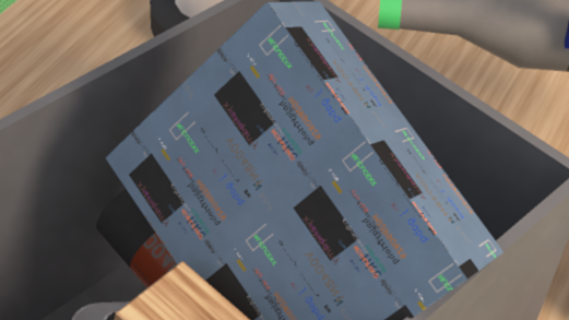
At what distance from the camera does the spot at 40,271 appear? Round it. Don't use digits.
Eighty-four centimetres
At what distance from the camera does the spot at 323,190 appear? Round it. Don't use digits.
Sixty-four centimetres
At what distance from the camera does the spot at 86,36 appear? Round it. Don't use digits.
One hundred thirteen centimetres
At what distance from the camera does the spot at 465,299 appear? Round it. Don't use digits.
Sixty-seven centimetres
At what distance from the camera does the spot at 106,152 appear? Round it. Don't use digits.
Eighty-one centimetres
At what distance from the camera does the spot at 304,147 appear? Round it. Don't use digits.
Sixty-five centimetres
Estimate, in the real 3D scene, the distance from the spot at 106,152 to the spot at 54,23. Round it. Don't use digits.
Thirty-seven centimetres
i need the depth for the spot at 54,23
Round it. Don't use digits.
One hundred fourteen centimetres
